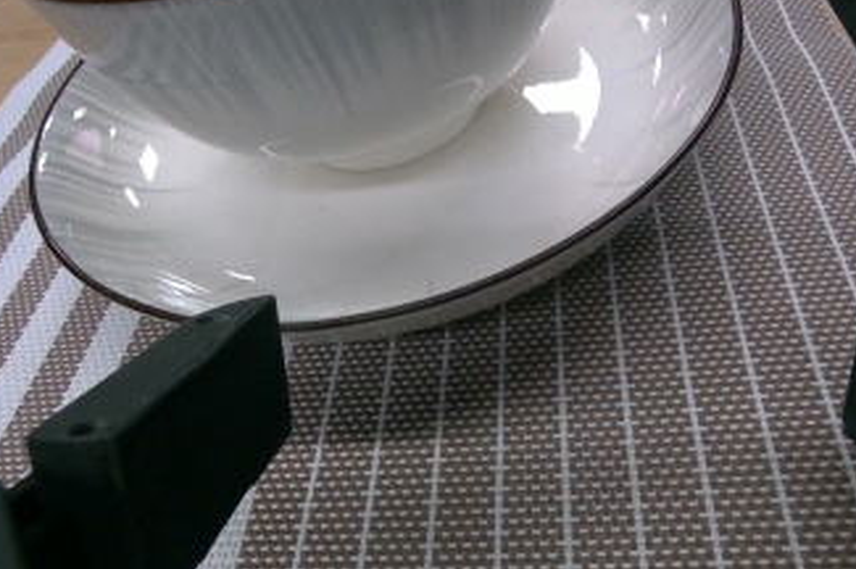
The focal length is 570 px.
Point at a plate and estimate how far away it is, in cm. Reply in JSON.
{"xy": [356, 246], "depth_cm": 14.4}
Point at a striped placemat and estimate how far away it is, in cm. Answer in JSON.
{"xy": [620, 464], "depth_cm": 10.9}
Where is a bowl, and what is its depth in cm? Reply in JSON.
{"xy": [288, 54], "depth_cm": 9.2}
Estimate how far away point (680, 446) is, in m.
0.109
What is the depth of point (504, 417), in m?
0.118
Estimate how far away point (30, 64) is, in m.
0.241
